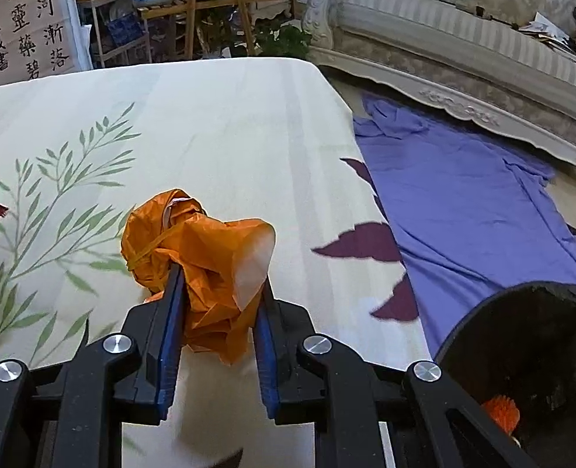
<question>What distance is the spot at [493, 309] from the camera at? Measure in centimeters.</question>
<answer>25.3cm</answer>
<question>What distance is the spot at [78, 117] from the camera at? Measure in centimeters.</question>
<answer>26.7cm</answer>
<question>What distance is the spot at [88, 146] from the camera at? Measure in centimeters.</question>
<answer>23.8cm</answer>
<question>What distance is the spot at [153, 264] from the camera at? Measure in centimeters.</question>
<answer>12.9cm</answer>
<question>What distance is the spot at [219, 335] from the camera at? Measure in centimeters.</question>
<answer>11.3cm</answer>
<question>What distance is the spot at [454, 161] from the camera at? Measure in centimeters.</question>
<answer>129.2cm</answer>
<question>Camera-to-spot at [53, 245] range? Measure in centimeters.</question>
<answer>17.4cm</answer>
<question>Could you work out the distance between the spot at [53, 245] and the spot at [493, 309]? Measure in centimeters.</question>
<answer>31.5cm</answer>
